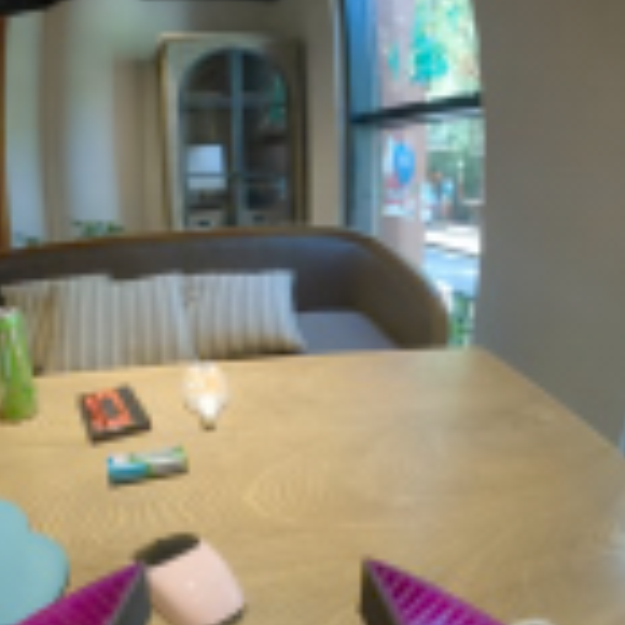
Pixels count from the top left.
Does the sofa @ (185, 255) appear deeper in the image than pixel (622, 358)?
Answer: yes
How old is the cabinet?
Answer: Can't tell from the photo
The green bottle @ (8, 352) vs the pale pink-white mouse @ (191, 584): how much deeper into the scene is the first (cm)?
Answer: approx. 23.2 cm
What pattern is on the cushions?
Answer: Vertical stripes
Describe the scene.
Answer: A wooden table with several small objects on it stands in front of a curved sofa with cushions. Behind the sofa is a tall cabinet with an arched glass front, and a window on the right looks outside. Two purple gripper fingers show at the bottom edge.
What's the straight distance from the pale pink-white mouse @ (191, 584) over to the wooden table @ (396, 460) (cm)?
Answer: approx. 28.3 cm
